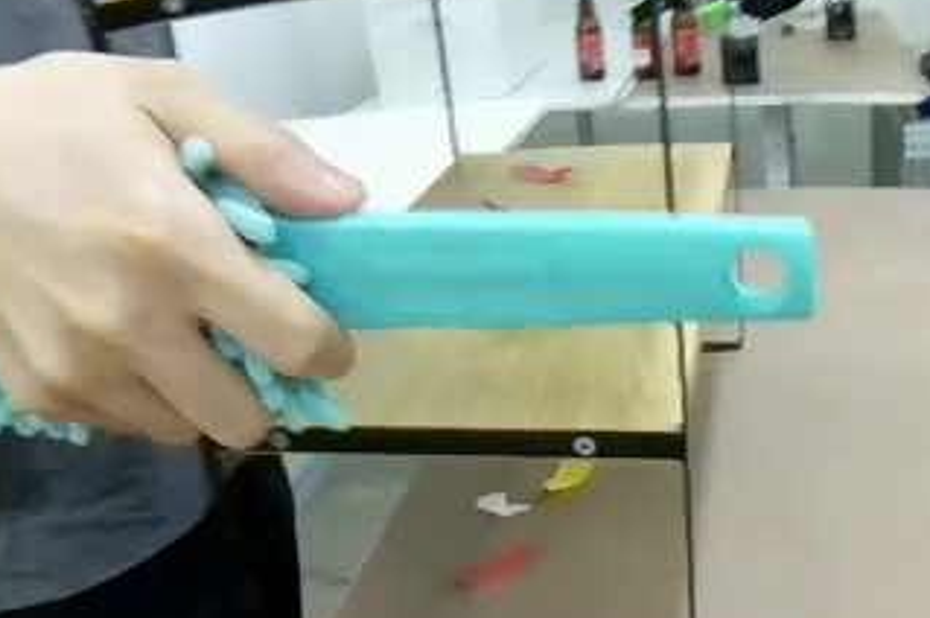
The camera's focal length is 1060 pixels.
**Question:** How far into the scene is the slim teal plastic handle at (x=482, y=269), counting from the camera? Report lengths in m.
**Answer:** The camera is 0.252 m from the slim teal plastic handle at (x=482, y=269).

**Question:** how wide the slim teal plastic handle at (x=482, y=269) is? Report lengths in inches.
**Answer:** Looks like 1.1 in.

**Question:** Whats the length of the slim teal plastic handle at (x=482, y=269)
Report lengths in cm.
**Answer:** It comes to about 12.4 cm.

